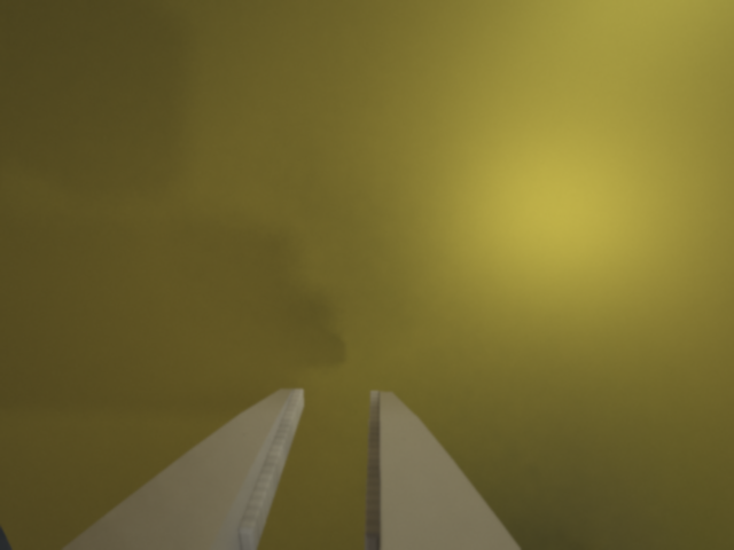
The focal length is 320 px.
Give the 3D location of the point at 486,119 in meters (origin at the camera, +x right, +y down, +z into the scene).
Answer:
(0.031, -0.040, 0.082)

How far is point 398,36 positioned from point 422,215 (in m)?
0.04

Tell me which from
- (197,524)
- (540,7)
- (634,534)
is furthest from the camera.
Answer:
(634,534)

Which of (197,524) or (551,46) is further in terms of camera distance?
(551,46)

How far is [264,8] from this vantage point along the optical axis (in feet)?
0.25

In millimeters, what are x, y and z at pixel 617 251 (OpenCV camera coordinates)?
(71, -7, 91)

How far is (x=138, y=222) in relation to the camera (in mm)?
92

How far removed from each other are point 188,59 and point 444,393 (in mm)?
120

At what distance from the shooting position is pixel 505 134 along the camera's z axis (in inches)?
3.26

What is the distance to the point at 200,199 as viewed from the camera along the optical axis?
90 millimetres

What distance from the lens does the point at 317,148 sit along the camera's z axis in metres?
0.09

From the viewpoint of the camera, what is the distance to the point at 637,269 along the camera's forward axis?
93 millimetres

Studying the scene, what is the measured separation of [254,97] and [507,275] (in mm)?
84

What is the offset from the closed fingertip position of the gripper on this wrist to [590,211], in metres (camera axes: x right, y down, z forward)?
(0.069, -0.050, 0.004)

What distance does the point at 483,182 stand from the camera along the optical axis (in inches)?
3.40

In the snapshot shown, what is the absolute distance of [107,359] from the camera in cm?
10.6

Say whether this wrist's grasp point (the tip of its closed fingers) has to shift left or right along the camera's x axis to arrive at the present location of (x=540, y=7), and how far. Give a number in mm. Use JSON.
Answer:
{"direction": "right", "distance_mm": 48}

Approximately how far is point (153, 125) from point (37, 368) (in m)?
0.09

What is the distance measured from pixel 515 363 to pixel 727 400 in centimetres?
7.2

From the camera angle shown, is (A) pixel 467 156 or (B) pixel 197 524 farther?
(A) pixel 467 156

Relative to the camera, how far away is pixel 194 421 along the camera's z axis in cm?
11.3

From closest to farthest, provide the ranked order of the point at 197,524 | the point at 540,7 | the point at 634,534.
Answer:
the point at 197,524
the point at 540,7
the point at 634,534

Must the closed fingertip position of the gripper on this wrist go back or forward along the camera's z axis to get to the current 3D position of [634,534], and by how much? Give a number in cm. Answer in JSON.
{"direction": "forward", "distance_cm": 4.0}

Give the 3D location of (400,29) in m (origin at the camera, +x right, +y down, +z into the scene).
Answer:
(0.008, -0.059, 0.076)

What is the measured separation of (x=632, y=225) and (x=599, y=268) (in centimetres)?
1.4

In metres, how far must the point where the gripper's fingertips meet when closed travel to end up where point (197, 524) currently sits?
0.04
